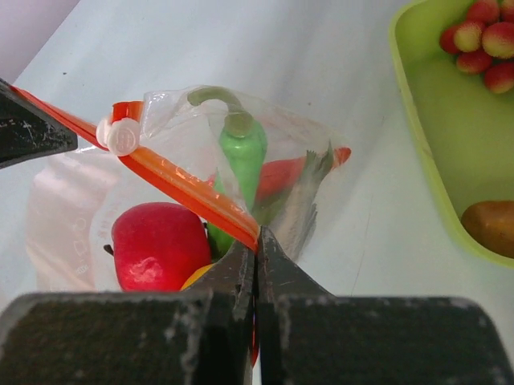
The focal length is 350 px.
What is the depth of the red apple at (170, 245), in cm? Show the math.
True span ≈ 7.4 cm
Endpoints: (113, 250), (207, 243)
Span in pixels = √((207 - 113)² + (250 - 243)²) = 94 px
Distance = focal length × true span / span in pixels = 350 × 7.4 / 94 = 27.6 cm
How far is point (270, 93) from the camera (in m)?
0.519
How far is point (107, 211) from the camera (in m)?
0.478
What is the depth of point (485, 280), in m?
0.377
